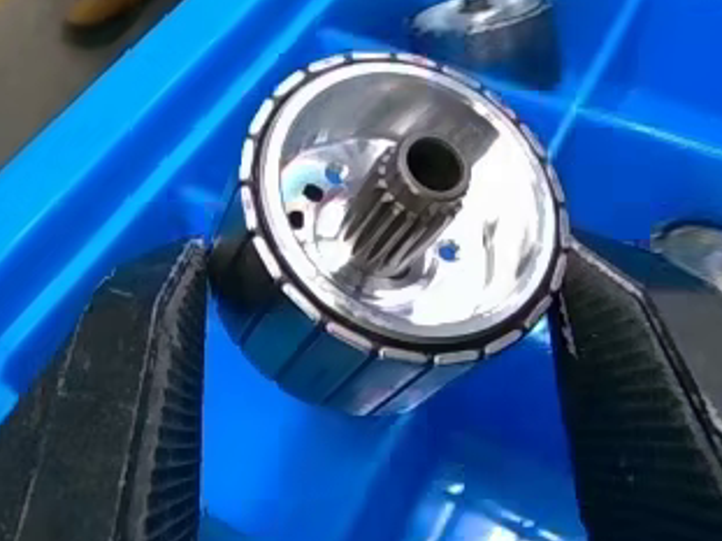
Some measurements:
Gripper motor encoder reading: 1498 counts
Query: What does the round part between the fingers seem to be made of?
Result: Shiny metal
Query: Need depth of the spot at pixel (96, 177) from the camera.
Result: By my estimate, the spot at pixel (96, 177) is 138 mm from the camera.
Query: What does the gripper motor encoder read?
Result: The gripper motor encoder reads 1498 counts.
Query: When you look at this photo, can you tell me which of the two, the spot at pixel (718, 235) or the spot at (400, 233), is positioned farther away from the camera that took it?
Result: In this photo, of the spot at pixel (718, 235) and the spot at (400, 233), the more distant one is the spot at pixel (718, 235).
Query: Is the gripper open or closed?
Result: The gripper is partly open, with its fingers on either side of a round part.
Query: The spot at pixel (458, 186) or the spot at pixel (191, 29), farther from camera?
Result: Between the spot at pixel (458, 186) and the spot at pixel (191, 29), the object deeper in the scene is the spot at pixel (191, 29).
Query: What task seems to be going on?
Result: Picking parts from a bin
